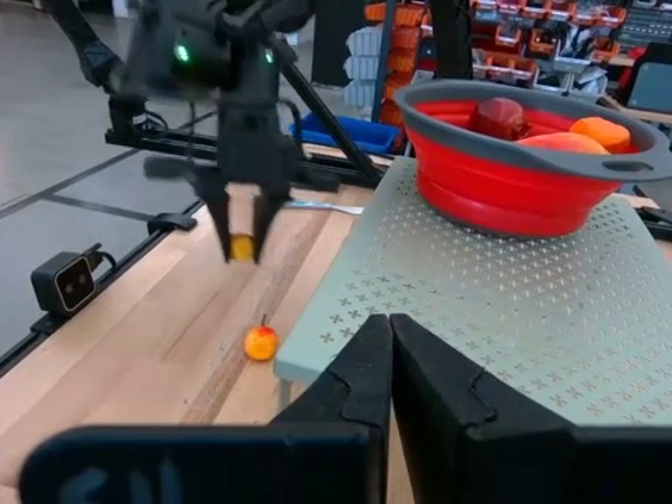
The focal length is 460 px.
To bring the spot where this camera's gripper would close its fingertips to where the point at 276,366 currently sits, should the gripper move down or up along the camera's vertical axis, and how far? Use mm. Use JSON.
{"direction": "down", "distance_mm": 33}

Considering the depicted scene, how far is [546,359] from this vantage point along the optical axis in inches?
8.55

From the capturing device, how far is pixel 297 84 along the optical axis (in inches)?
27.77

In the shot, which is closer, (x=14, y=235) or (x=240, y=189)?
(x=240, y=189)

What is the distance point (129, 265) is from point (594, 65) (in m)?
2.20

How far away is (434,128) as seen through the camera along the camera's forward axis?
0.29 meters

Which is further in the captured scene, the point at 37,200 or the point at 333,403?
the point at 37,200

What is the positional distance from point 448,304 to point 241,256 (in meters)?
0.25

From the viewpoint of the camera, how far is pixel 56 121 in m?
3.43

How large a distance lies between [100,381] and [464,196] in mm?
326

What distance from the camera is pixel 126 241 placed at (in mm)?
2116

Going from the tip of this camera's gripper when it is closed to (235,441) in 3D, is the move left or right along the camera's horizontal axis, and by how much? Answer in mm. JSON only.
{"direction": "left", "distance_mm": 20}

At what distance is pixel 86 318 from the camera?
0.44 m

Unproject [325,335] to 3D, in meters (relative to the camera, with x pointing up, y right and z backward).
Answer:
(-0.041, -0.005, -0.222)

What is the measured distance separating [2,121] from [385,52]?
285.4 cm

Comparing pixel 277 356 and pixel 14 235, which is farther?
pixel 14 235

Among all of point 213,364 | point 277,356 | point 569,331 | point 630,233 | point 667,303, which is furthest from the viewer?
point 213,364

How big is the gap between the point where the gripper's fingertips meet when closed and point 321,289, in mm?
147

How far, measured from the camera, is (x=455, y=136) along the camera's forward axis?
279 mm

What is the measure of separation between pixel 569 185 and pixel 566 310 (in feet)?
0.26

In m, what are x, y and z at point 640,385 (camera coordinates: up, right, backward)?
(-0.062, 0.141, -0.204)

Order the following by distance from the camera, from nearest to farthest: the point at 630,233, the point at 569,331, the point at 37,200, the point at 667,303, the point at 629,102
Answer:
the point at 569,331 → the point at 667,303 → the point at 630,233 → the point at 629,102 → the point at 37,200

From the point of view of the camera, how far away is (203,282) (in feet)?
1.66

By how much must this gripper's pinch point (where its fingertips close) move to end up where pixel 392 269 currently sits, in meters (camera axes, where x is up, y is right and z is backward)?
(0.008, 0.023, -0.169)

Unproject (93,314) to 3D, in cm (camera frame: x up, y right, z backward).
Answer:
(-6.1, -23.8, -44.4)

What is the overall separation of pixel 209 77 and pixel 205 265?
0.23 m

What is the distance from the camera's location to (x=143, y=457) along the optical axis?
0.114ft
